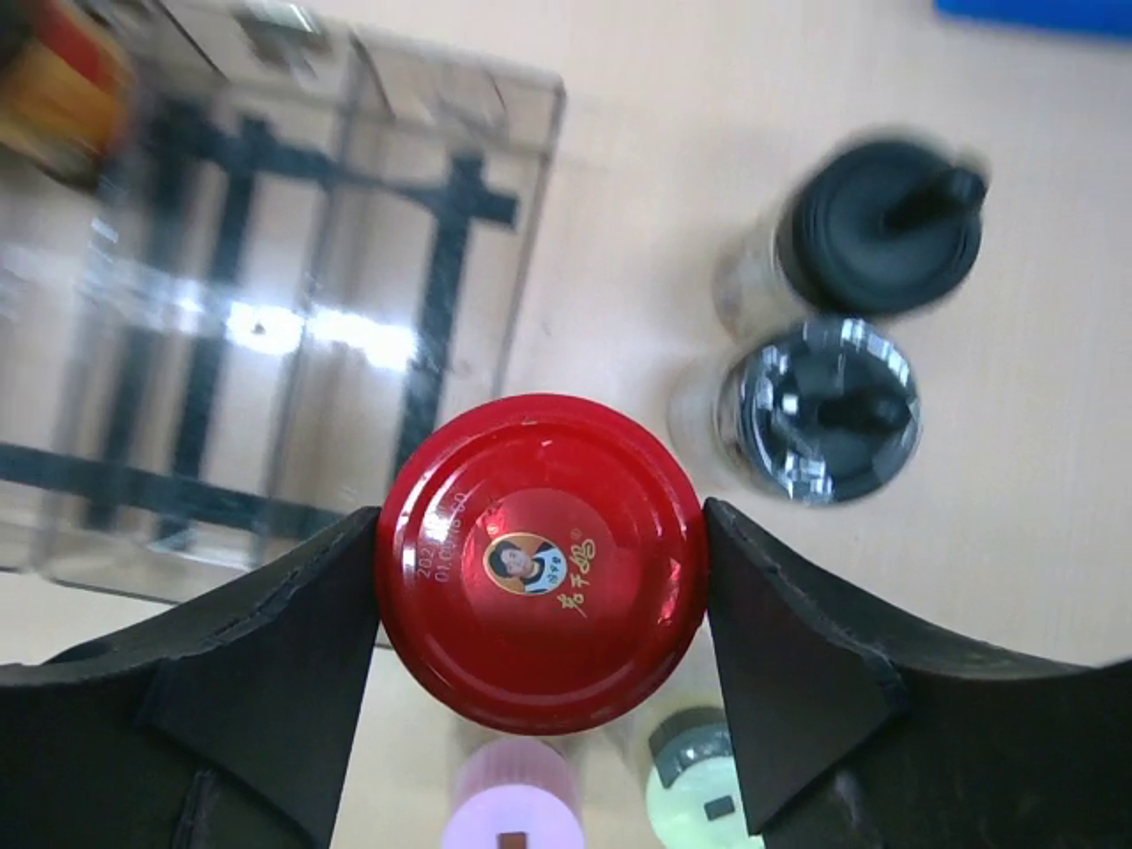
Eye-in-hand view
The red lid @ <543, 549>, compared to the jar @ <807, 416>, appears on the left side in the image.
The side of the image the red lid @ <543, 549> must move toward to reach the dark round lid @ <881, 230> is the right.
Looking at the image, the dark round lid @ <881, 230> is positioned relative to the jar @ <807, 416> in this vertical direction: up.
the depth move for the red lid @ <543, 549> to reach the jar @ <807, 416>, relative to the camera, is farther
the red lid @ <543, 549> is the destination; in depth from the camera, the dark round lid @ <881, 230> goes closer
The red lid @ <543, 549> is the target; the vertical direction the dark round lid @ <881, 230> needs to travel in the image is down.
